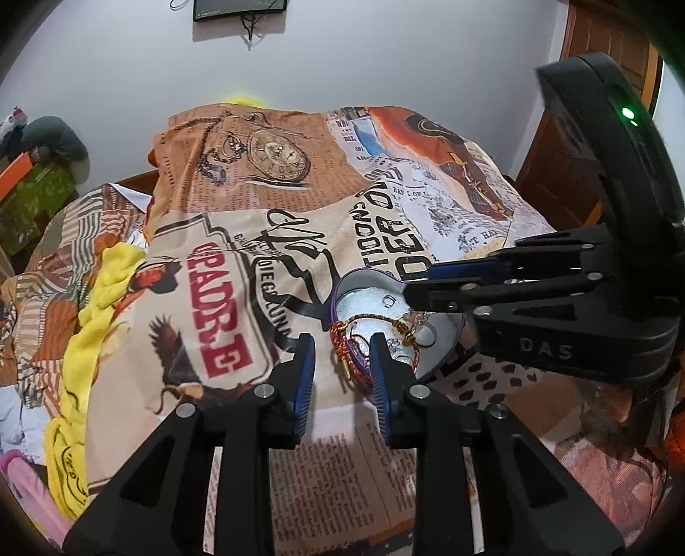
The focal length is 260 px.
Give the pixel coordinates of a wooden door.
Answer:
[600,51]

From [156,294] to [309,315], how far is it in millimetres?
137

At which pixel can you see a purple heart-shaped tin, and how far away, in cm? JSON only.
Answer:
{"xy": [364, 295], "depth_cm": 20.7}

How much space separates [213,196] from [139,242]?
203 millimetres

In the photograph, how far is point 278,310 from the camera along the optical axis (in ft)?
0.67

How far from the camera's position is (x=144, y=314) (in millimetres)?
170

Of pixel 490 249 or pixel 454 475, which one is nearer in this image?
pixel 454 475

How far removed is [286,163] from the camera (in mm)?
446

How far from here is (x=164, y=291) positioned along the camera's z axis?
0.616ft

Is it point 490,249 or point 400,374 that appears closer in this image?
point 400,374

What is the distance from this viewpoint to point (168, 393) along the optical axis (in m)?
0.14

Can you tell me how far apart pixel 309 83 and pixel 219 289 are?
123.0cm

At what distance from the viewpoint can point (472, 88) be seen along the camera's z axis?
1181 mm

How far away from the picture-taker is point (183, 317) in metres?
0.17

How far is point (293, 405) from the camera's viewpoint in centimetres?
7.6

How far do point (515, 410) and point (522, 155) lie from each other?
2.29m

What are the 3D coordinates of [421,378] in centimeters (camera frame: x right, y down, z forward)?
(5.1, 6.7, 15.6)

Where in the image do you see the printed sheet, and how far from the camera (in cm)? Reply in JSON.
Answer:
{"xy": [240, 265], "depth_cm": 22.3}

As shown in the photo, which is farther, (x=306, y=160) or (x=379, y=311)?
(x=306, y=160)

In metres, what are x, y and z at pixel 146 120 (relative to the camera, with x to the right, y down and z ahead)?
(-0.942, -0.741, 0.824)
